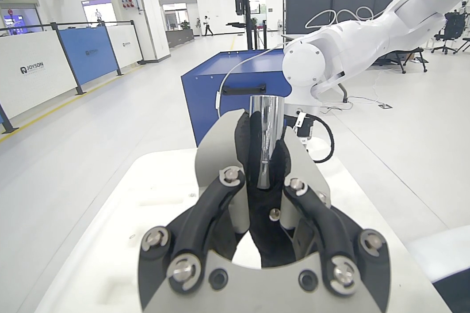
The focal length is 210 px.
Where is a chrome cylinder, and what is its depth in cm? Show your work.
Location: (265, 108)
Edge pixels: (266, 95), (268, 188)
Apparent size = √((268 - 266)² + (188 - 95)²) = 93 px
Actual size ≈ 4.9 cm
Depth = focal length × actual size / apparent size = 210 × 4.9 / 93 = 11.1 cm
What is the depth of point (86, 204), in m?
1.31
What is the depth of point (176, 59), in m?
5.98
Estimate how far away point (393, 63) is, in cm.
437.9
